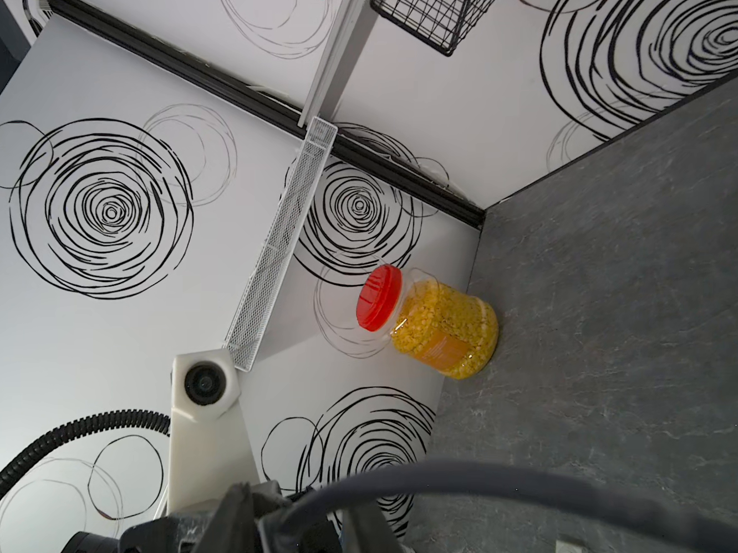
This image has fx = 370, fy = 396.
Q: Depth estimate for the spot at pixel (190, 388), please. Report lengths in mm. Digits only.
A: 181
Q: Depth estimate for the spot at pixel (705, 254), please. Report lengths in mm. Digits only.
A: 438
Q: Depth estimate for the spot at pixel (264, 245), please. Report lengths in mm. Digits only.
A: 651
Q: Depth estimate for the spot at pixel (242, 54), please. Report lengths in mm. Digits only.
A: 675
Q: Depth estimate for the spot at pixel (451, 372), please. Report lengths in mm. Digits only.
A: 653
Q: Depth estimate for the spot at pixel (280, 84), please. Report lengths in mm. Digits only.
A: 717
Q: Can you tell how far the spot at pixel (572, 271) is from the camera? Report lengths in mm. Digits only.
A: 573
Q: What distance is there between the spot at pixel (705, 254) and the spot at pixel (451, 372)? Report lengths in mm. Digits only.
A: 333
